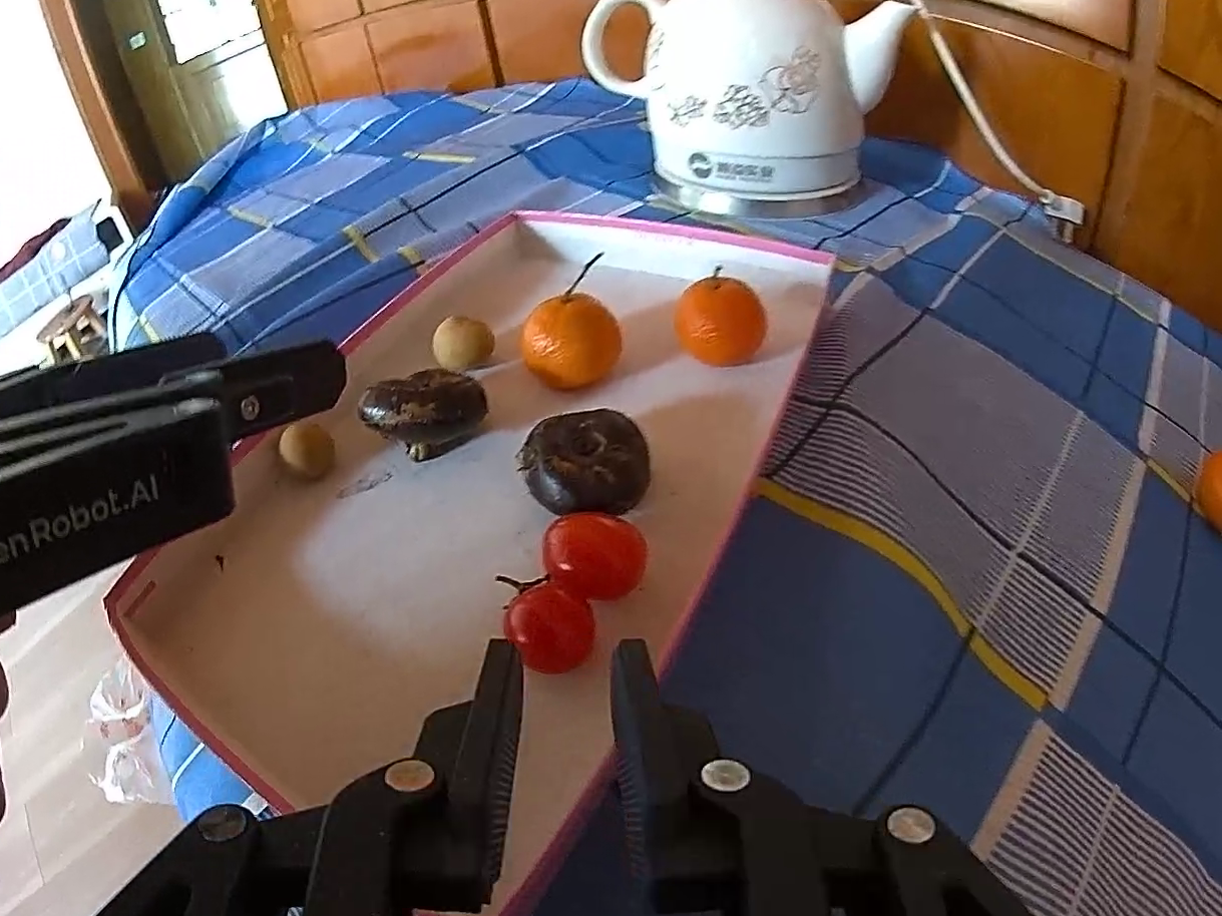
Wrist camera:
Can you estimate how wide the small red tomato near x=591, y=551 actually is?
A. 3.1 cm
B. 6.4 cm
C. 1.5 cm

A

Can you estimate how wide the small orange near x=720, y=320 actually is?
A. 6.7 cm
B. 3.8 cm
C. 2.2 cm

B

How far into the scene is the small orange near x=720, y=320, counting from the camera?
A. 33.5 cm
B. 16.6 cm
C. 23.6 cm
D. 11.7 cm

C

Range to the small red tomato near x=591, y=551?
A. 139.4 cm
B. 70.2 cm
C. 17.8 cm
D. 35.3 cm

C

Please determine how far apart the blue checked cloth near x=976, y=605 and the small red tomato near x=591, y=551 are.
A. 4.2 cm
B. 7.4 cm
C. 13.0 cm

C

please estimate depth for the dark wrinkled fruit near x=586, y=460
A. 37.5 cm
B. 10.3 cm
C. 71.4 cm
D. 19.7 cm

D

